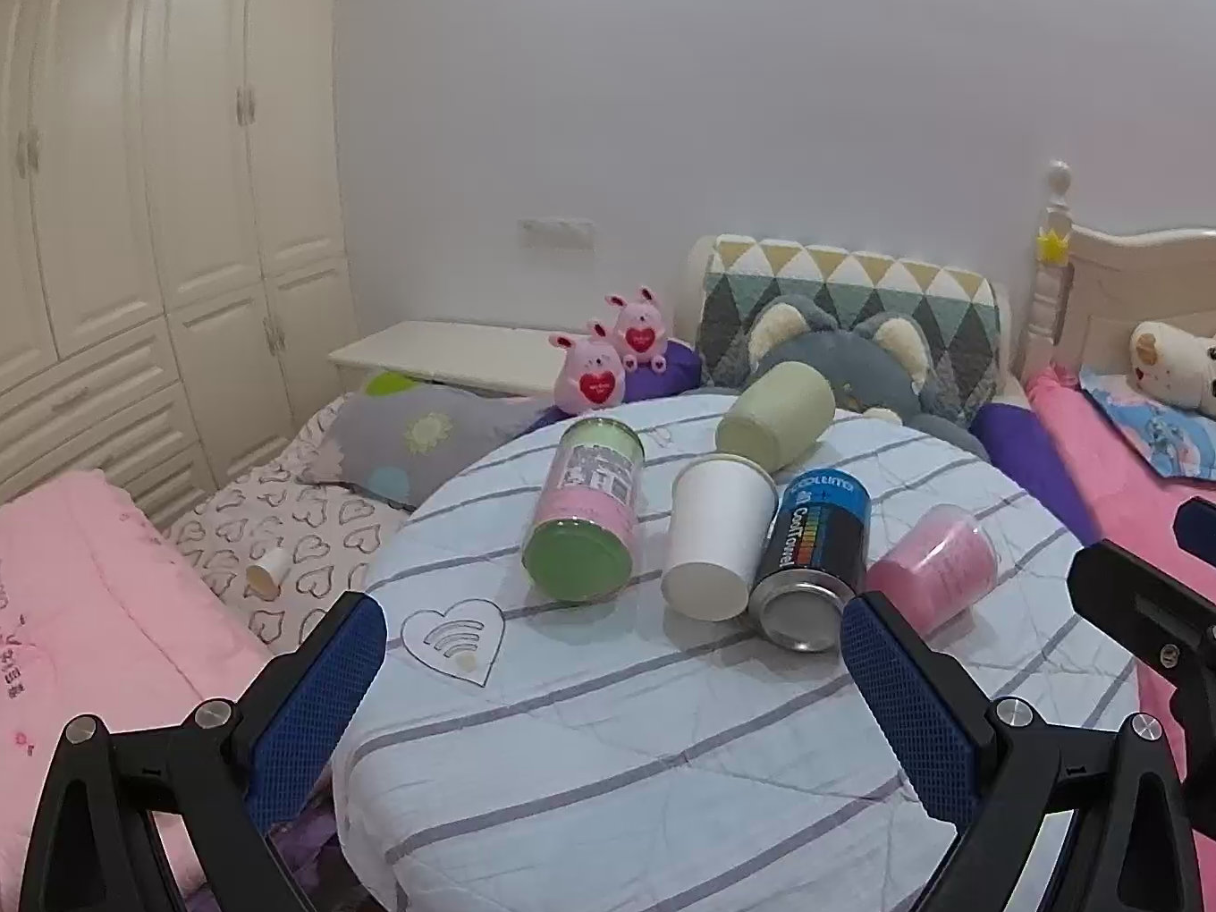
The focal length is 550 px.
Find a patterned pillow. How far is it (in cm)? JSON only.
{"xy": [951, 302], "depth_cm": 97.0}
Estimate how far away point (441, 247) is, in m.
1.661
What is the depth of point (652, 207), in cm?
133.0
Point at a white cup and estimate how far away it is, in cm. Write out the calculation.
Position in the image: (722, 496)
Opposite edges: (670, 531), (764, 543)
Size in pixels = √((764 − 670)² + (543 − 531)²) = 95 px
Physical size ≈ 5.7 cm
Depth = focal length × physical size / size in pixels = 550 × 5.7 / 95 = 33.0 cm
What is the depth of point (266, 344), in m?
1.634
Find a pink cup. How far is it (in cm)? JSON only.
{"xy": [941, 569], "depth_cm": 26.6}
